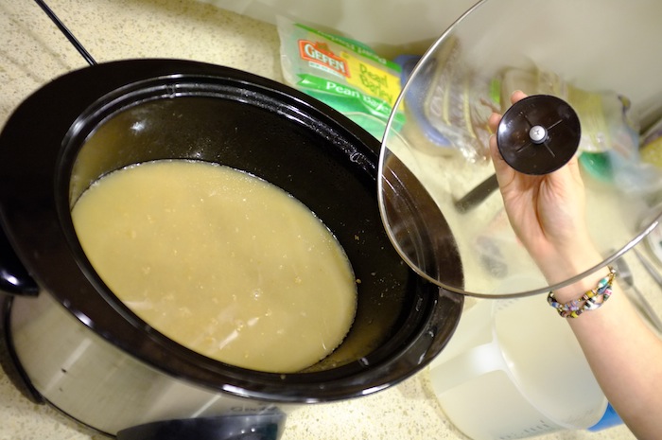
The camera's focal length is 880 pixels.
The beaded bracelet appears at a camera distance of 82.5 cm.
